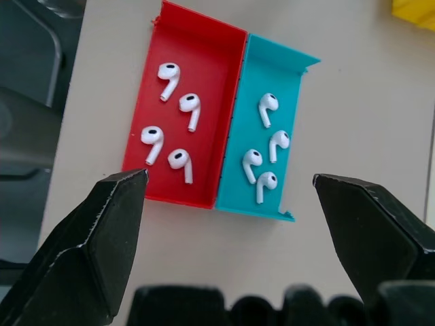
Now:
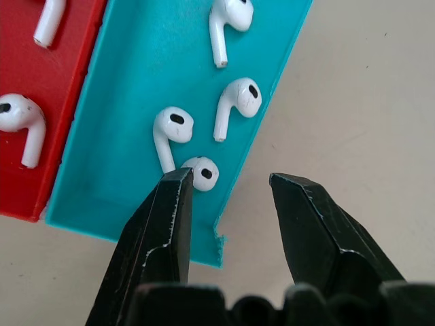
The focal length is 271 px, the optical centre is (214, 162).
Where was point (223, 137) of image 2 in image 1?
[275, 160]
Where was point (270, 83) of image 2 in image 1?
[289, 131]
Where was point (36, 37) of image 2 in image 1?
[189, 127]
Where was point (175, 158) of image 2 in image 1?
[254, 174]
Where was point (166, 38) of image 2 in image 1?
[240, 118]
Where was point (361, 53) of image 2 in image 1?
[326, 110]
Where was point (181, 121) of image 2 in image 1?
[258, 155]
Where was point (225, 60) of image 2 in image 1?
[269, 124]
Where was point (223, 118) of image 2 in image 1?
[273, 151]
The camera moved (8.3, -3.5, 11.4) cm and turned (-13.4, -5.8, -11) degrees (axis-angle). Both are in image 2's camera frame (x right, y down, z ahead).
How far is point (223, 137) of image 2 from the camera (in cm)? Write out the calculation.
Match in image 1: (275, 160)
Lens distortion: small
With the camera's turn undone = (275, 160) rotated by (13.4, 5.8, 11) degrees = (312, 110)
Disparity in x = 312 - 223 = 89 px
Pixels from centre = 312 - 214 = 98 px
Depth = (focal length × move right - pixels from centre × move ahead) / disparity = (271 × 8.3 - 98 × 11.4) / 89 = (2249.3 - 1117.2) / 89 = 1132.1 / 89 = 12.7 cm
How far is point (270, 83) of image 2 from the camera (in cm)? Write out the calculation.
Match in image 1: (289, 131)
Lens distortion: small
With the camera's turn undone = (289, 131) rotated by (13.4, 5.8, 11) degrees = (336, 81)
Disparity in x = 336 - 270 = 66 px
Pixels from centre = 336 - 214 = 122 px
Depth = (focal length × move right - pixels from centre × move ahead) / disparity = (271 × 8.3 - 122 × 11.4) / 66 = (2249.3 - 1390.8) / 66 = 858.5 / 66 = 13.0 cm
